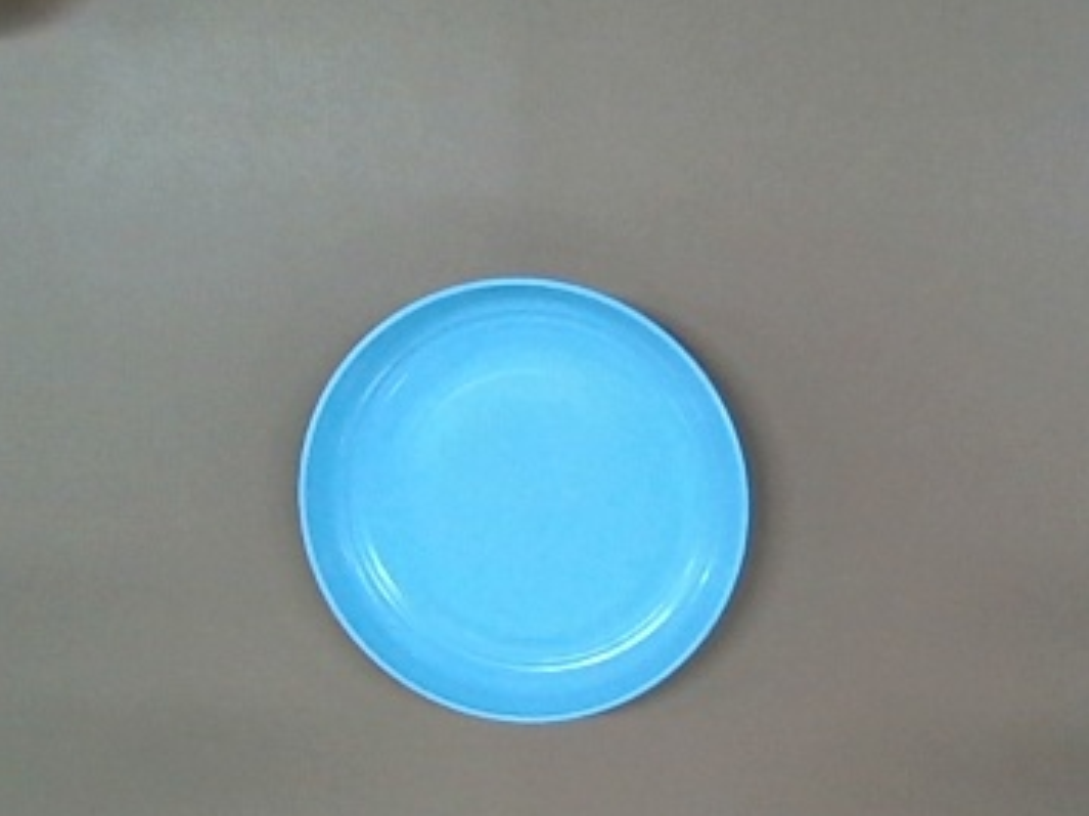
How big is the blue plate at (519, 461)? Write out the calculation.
Physical size: about 20.0 cm
Opposite edges: (302, 500), (746, 500)
Size in the image = 746 - 302 = 444 px
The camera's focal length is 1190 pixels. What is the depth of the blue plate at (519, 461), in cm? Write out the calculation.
Distance from the camera = focal length * physical size / size in the image = 1190 * 20.0 / 444 = 53.6 cm
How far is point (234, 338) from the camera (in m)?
0.54
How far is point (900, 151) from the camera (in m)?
0.52
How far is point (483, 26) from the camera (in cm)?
51.2
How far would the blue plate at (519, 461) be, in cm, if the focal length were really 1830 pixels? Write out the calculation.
Distance from the camera = focal length * physical size / size in the image = 1830 * 20.0 / 444 = 82.4 cm
